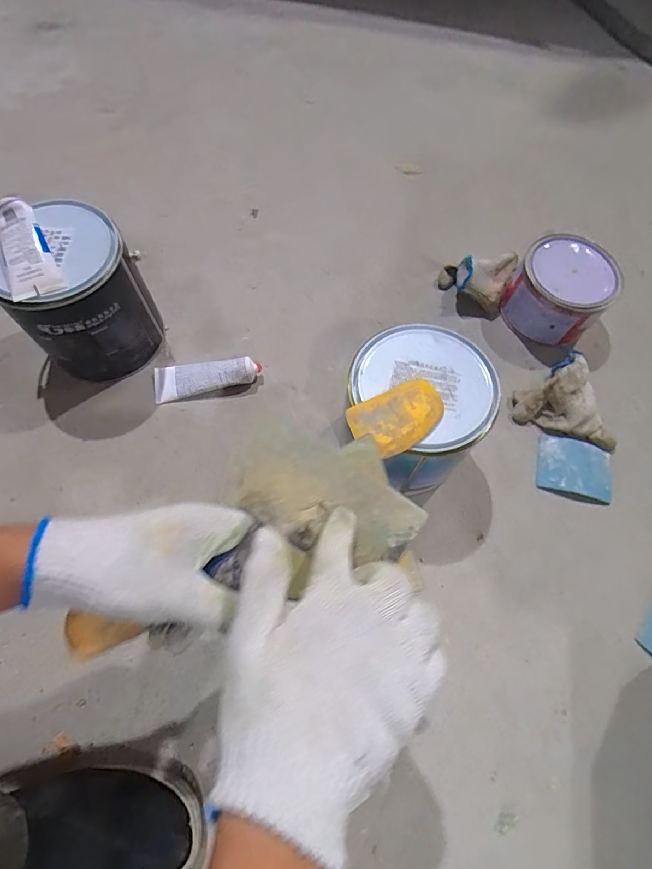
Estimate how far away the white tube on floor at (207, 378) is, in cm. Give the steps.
Endpoints: (153, 387), (261, 372)
Physical size: about 15.0 cm
Apparent size = sqrt((261 - 153)^2 + (387 - 372)^2) = 109 px
Focal length: about 440 px
Distance from the camera = focal length * physical size / apparent size = 440 * 15.0 / 109 = 60.6 cm
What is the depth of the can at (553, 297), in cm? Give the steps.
Endpoints: (594, 242), (520, 337)
Physical size: about 17.6 cm
Apparent size = sqrt((594 - 520)^2 + (337 - 242)^2) = 120 px
Distance from the camera = focal length * physical size / apparent size = 440 * 17.6 / 120 = 64.5 cm
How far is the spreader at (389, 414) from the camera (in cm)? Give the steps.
Endpoints: (353, 437), (440, 397)
Physical size: about 9.7 cm
Apparent size = sqrt((440 - 353)^2 + (437 - 397)^2) = 96 px
Distance from the camera = focal length * physical size / apparent size = 440 * 9.7 / 96 = 44.5 cm
